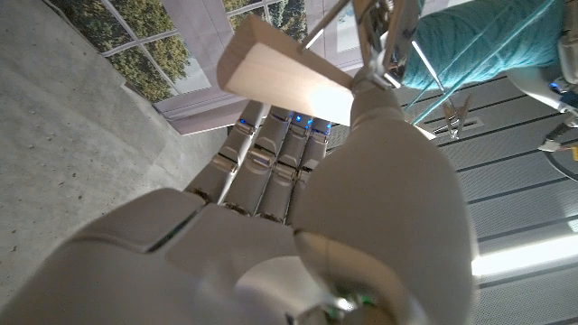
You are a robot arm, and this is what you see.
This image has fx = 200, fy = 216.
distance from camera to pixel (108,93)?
63.6 centimeters

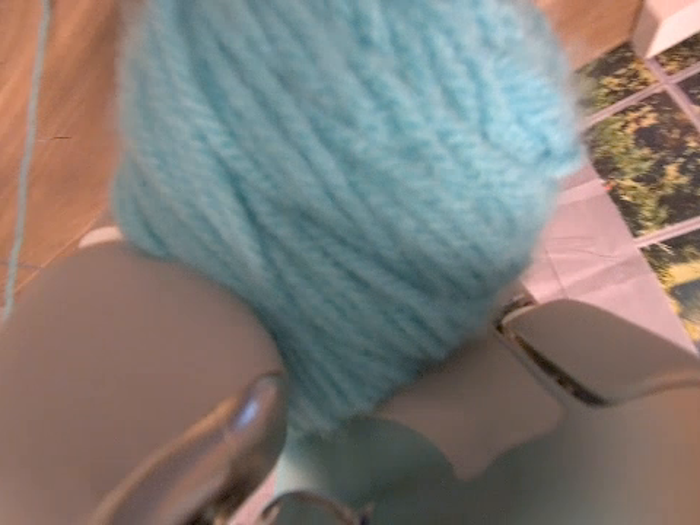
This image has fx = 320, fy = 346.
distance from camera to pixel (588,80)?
53.2 centimeters

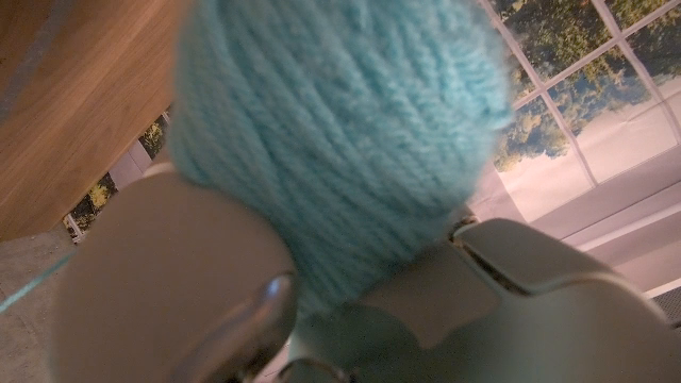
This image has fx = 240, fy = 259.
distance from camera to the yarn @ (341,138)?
6.1 centimeters

